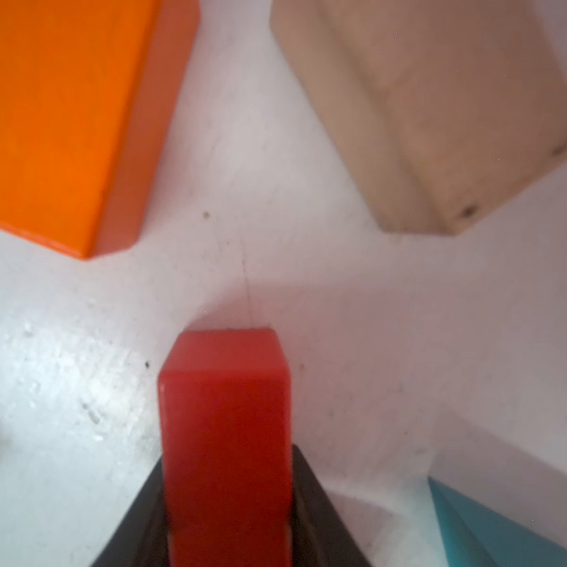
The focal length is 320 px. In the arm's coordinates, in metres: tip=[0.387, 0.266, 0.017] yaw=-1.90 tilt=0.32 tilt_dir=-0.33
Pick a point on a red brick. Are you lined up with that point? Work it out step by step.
Red brick: pixel (224, 416)
Spot straight below the gripper: (238, 464)
Offset right in the image ≈ -0.002 m
Offset up in the image ≈ 0.029 m
Image right, in the arm's axes = (cos(yaw), sin(yaw)) = (cos(-1.90), sin(-1.90)) = (-0.323, -0.946)
Image up, in the arm's axes = (-sin(yaw), cos(yaw)) = (0.946, -0.323)
Move = offset right × image right + offset up × image up = -0.002 × (-0.323, -0.946) + 0.029 × (0.946, -0.323) = (0.028, -0.007) m
Target = tip + move = (0.387, 0.266) + (0.028, -0.007) = (0.415, 0.259) m
Distance to move = √(0.028² + (-0.007)²) = 0.029 m
Lined up (within 0.02 m)? 0.029 ≥ 0.02, so no
